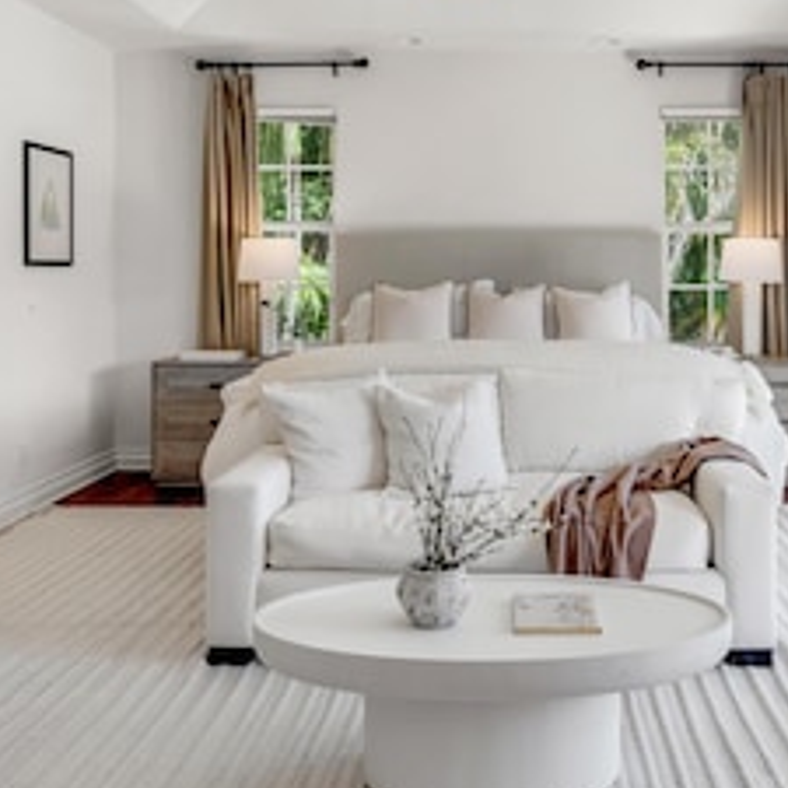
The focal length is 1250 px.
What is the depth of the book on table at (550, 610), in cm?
285.9
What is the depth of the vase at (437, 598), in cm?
283.2
